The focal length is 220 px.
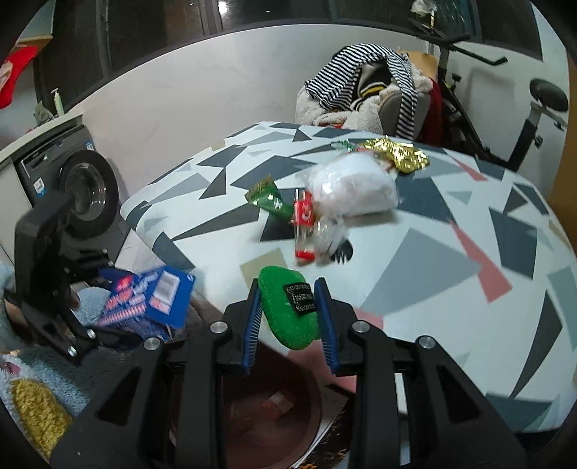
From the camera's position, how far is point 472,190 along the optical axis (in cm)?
29.6

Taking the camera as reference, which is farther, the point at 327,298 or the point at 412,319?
the point at 412,319

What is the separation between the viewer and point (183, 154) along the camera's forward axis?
3.749 feet

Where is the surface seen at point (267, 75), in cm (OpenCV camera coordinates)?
(-11.4, -82.9, 97.0)

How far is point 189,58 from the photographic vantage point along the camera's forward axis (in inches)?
31.95

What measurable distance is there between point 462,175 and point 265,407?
2.205ft

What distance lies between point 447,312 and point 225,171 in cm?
46.3

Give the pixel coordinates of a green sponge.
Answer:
(285,306)

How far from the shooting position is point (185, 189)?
42.5cm

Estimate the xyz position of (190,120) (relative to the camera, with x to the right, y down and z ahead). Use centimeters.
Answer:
(-54.4, -61.0, 103.1)

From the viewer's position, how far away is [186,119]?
1.023 meters

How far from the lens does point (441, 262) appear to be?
203 mm

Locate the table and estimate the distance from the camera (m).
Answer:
(450, 288), 0.176 m

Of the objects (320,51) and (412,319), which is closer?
(412,319)

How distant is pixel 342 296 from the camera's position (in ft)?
0.650

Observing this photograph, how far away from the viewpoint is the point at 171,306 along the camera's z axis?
6.60 inches

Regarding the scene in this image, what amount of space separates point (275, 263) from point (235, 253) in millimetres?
55

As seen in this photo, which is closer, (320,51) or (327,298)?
(327,298)

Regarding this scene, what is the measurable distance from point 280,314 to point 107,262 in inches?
9.18
